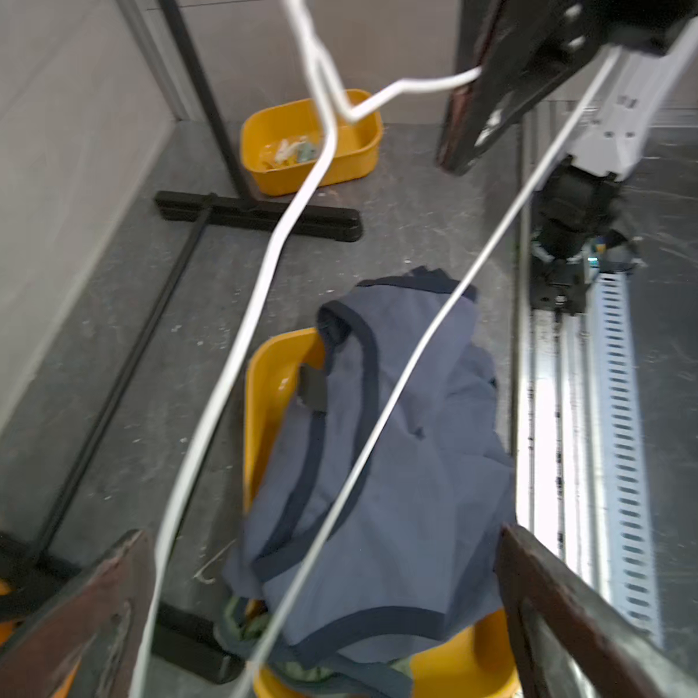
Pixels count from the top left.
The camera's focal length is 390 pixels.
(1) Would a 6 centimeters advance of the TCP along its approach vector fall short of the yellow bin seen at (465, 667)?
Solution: Yep
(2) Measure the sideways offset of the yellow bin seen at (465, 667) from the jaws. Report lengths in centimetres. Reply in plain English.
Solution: 13.3 centimeters right, roughly.
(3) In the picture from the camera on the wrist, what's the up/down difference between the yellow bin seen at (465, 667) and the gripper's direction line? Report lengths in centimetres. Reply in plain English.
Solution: Shift 33.6 centimeters down to line up.
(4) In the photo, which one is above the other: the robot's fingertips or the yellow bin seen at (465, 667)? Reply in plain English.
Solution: The robot's fingertips appear above the yellow bin seen at (465, 667) in the photo.
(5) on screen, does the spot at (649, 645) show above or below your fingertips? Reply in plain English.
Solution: In the image, the spot at (649, 645) is below the fingertips.
